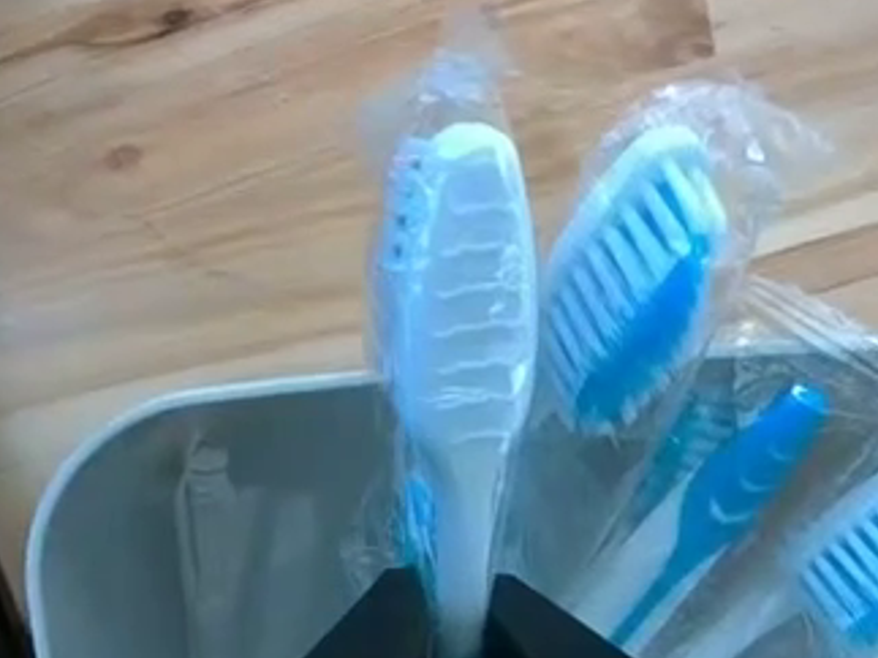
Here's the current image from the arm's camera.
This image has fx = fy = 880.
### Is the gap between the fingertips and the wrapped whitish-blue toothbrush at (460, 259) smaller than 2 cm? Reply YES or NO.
NO

